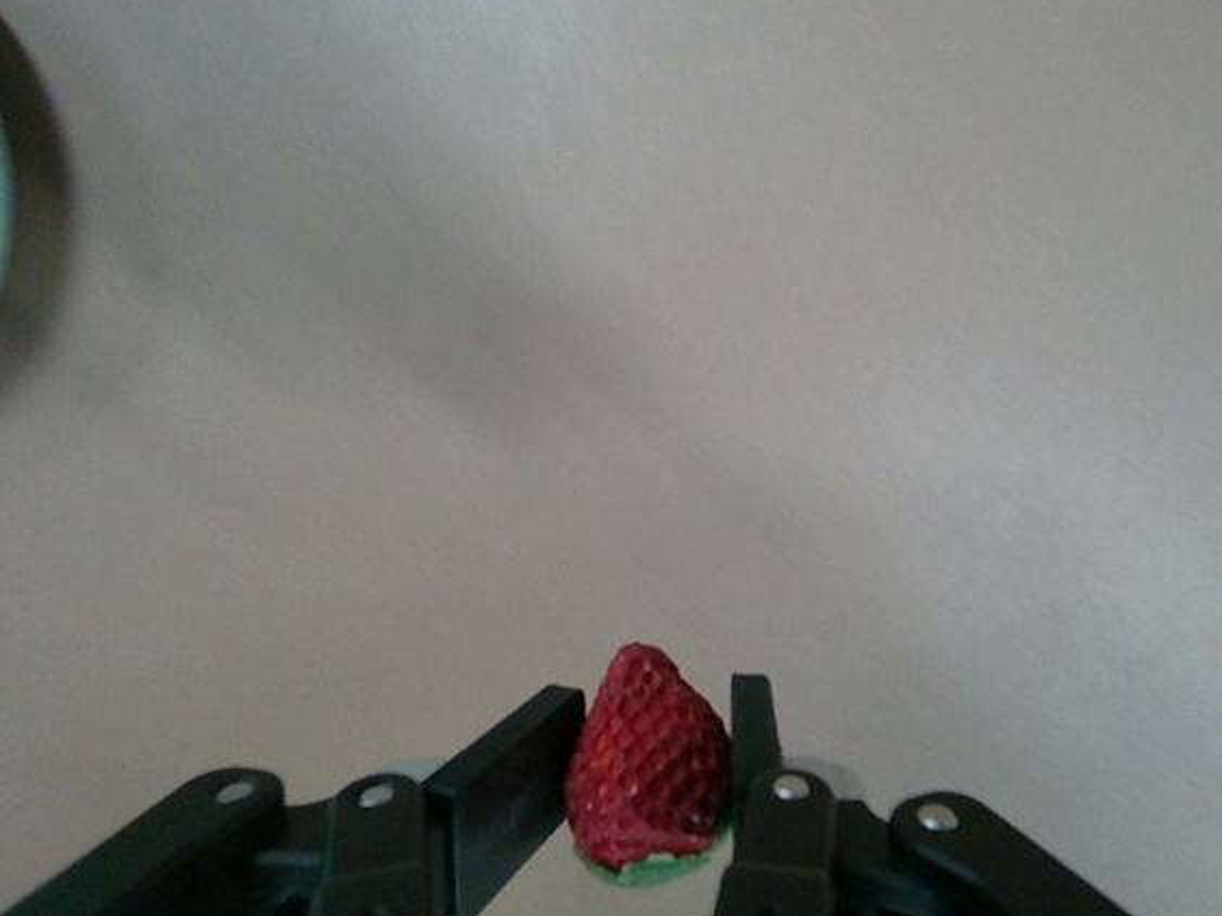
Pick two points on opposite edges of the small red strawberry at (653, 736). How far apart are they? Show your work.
Actual size ≈ 3.6 cm
Endpoints: (639, 883), (662, 651)
Size in pixels = √((662 − 639)² + (883 − 651)²) = 233 px
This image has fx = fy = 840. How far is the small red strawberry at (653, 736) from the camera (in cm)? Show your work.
Distance = focal length × actual size / size in pixels = 840 × 3.6 / 233 = 13.0 cm
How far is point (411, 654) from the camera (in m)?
0.327
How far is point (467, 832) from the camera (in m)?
0.111
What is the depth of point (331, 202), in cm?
29.9
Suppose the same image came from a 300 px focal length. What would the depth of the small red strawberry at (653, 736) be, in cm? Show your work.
Distance = focal length × actual size / size in pixels = 300 × 3.6 / 233 = 4.6 cm
